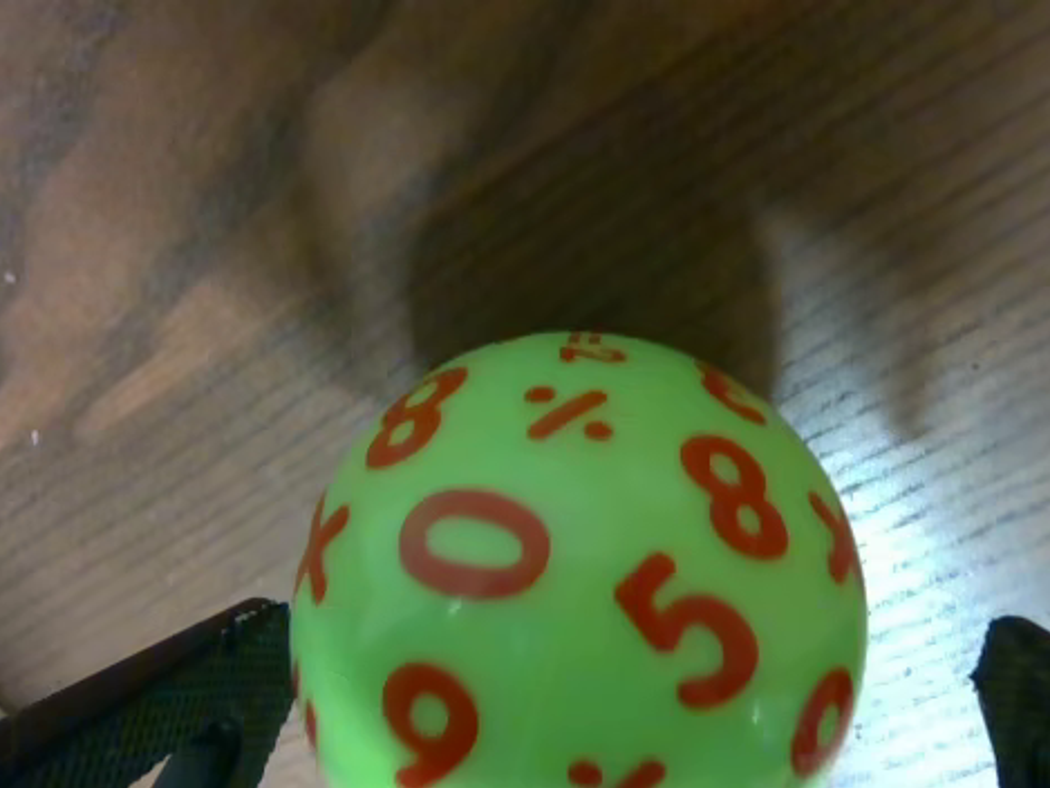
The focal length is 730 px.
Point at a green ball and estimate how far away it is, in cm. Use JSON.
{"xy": [580, 623], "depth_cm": 5.9}
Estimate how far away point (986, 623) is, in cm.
12.8
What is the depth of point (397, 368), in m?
0.116
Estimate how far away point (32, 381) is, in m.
0.124
